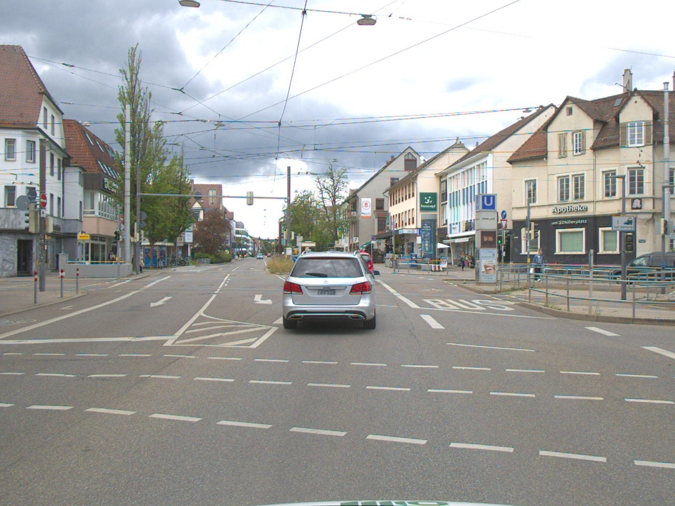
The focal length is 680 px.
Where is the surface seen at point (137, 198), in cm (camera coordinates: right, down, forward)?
(-1676, -435, 5773)

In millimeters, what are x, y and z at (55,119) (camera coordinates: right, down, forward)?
(-22044, -9907, 53927)

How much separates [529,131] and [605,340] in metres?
51.9

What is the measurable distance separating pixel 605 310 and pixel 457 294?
740cm

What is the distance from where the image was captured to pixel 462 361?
9568 mm

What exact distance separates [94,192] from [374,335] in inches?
2322

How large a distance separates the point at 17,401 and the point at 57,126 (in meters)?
52.3

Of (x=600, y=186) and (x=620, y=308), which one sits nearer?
(x=620, y=308)

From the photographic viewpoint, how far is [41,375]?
28.4ft

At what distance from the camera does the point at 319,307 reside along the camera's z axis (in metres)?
12.1

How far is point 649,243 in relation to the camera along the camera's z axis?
151 feet

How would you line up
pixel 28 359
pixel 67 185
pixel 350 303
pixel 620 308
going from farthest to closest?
1. pixel 67 185
2. pixel 620 308
3. pixel 350 303
4. pixel 28 359

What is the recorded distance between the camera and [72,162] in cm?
6603

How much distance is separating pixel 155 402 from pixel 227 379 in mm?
1381

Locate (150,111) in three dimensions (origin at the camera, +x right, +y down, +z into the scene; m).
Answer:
(-16.30, -11.78, 59.97)

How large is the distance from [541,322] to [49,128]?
4624 centimetres

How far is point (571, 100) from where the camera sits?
50230 mm

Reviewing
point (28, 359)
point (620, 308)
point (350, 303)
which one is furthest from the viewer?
point (620, 308)

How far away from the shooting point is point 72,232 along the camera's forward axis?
57557 millimetres

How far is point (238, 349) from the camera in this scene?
10.7 m

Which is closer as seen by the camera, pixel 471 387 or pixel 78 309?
pixel 471 387

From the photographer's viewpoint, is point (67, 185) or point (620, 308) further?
point (67, 185)

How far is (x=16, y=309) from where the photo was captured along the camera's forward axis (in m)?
19.0
